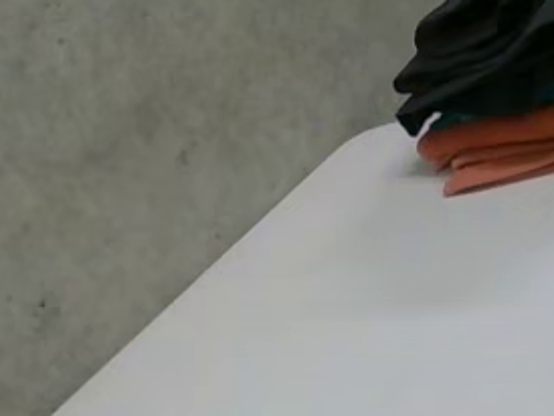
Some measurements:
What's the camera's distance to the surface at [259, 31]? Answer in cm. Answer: Maybe 90.5 cm.
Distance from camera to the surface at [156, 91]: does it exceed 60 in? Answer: no
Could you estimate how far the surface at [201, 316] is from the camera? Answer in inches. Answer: The camera is 28.3 in from the surface at [201, 316].
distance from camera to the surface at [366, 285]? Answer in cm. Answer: Its depth is about 59.7 cm.
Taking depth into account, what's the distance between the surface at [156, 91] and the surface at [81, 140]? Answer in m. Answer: Straight line: 0.098 m.
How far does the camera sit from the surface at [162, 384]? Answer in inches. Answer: 25.1 in.
